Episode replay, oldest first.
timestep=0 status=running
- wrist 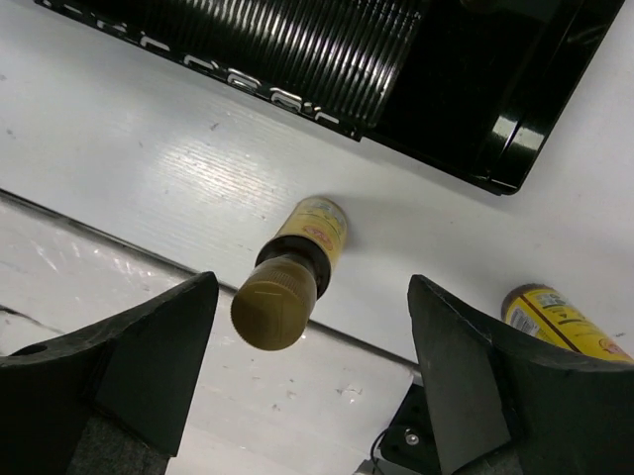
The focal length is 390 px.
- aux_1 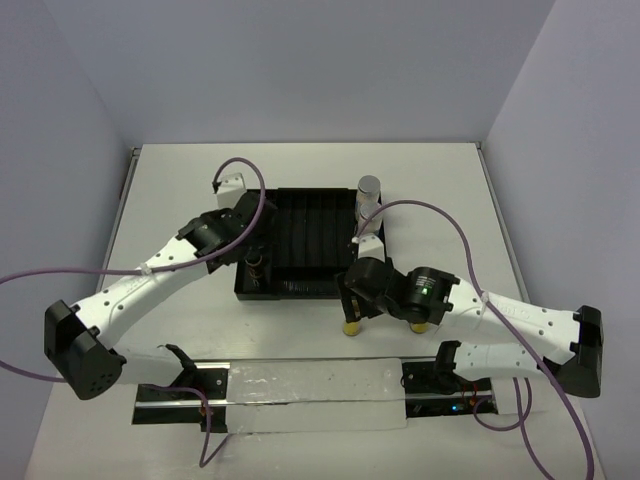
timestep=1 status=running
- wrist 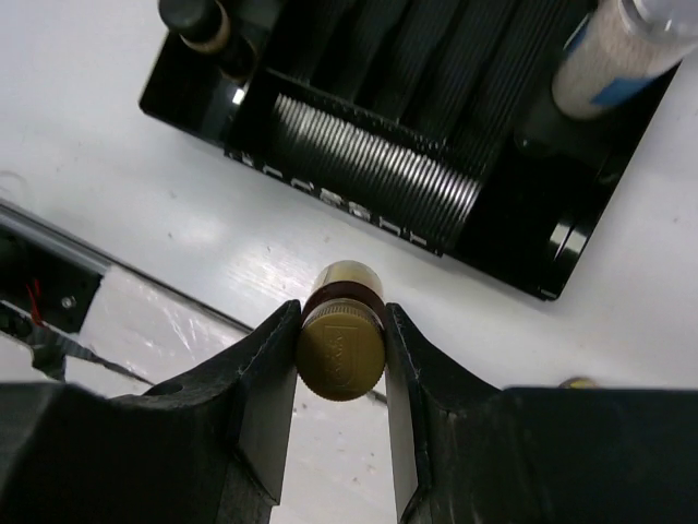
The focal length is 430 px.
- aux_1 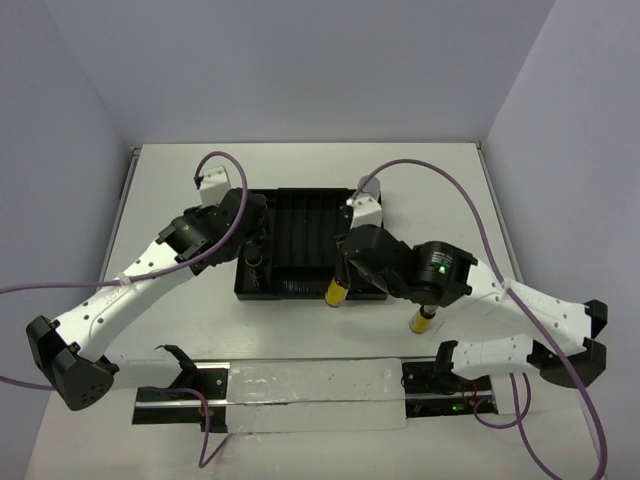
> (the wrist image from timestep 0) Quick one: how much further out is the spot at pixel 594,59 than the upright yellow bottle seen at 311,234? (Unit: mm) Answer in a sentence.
The gap is 50 mm.
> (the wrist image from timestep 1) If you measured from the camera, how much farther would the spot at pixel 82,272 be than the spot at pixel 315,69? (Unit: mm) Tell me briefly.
About 60 mm further away.
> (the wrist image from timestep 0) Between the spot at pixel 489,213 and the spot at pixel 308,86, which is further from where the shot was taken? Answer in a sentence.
It would be the spot at pixel 489,213.
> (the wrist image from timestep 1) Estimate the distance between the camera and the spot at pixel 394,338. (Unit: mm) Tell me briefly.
111 mm, roughly.
